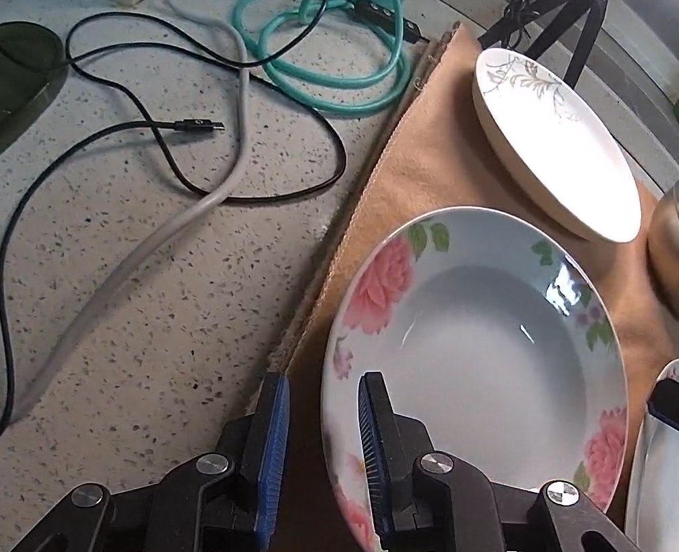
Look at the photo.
When the spot at pixel x=133, y=155 and the spot at pixel x=306, y=334 are compared by distance to the camera, the closer is the spot at pixel x=306, y=334.
When the spot at pixel x=158, y=75 and the spot at pixel x=22, y=117 are compared by distance to the camera, the closer is the spot at pixel x=22, y=117.
When the spot at pixel x=559, y=218 and the spot at pixel x=659, y=144 are compared by distance to the camera, the closer is the spot at pixel x=559, y=218.
The camera is separated from the spot at pixel x=372, y=235 by 19.2 cm.
